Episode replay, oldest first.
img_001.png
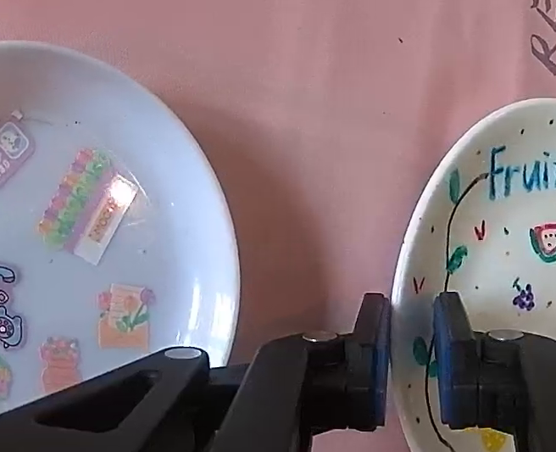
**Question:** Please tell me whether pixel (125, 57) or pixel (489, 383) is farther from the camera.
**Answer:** pixel (125, 57)

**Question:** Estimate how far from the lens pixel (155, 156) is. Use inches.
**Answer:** 5.6

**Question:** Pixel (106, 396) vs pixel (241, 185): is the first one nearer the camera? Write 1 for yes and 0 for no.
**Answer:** 1

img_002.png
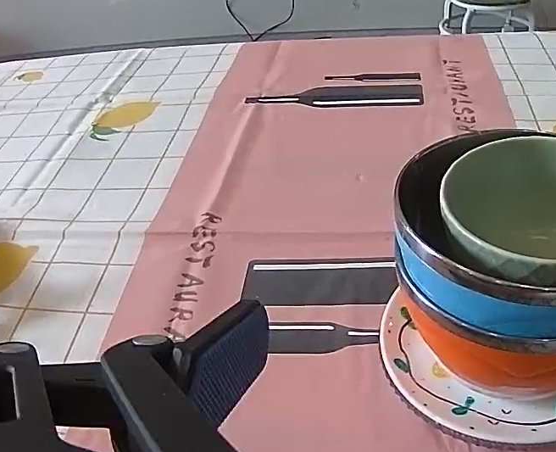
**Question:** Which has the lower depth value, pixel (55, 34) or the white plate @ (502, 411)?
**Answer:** white plate @ (502, 411)

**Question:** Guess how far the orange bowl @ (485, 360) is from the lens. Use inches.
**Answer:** 9.8

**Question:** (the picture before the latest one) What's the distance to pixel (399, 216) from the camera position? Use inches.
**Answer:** 7.0

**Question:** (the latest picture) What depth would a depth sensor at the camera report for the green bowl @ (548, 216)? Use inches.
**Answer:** 11.4

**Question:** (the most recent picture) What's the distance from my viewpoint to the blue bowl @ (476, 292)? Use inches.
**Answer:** 9.1

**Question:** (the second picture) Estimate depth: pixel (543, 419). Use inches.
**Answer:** 10.9

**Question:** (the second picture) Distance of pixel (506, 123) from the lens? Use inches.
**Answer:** 21.2

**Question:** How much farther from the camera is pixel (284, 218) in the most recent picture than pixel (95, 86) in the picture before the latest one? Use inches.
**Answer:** 13.0

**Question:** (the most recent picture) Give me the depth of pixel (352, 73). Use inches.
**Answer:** 25.7

